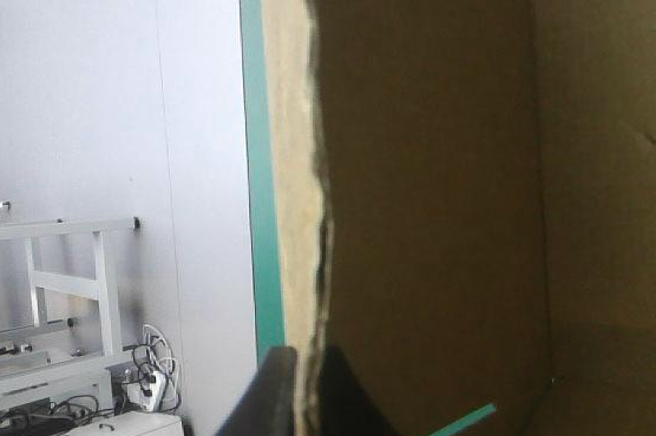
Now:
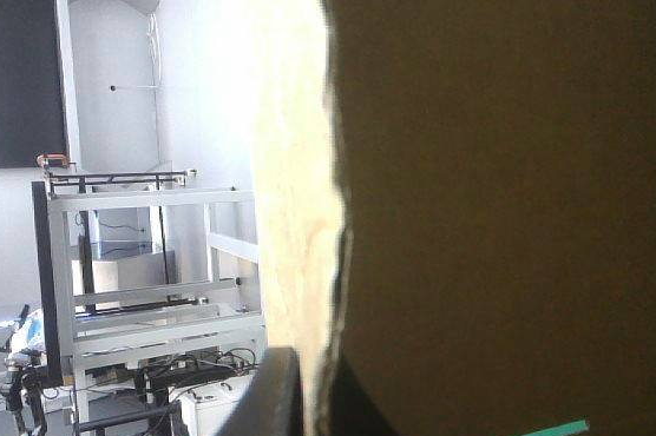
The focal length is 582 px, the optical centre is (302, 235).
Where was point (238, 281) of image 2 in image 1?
[70, 322]
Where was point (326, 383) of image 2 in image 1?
on the gripper
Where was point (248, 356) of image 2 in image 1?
[89, 403]
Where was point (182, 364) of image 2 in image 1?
[7, 422]
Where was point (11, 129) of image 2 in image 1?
out of view
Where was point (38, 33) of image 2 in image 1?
out of view
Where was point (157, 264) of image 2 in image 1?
out of view
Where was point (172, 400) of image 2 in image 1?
out of view
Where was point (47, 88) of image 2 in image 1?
out of view
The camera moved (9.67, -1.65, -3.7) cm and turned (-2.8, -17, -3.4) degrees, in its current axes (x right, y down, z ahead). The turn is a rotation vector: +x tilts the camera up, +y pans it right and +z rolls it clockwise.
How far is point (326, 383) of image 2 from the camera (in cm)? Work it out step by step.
In image 1: it moves with the camera, so can't triangulate
Estimated depth ≈ 9.8 cm
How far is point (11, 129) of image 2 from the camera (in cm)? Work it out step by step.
In image 1: out of view, so can't triangulate
Estimated depth ≈ 402.2 cm
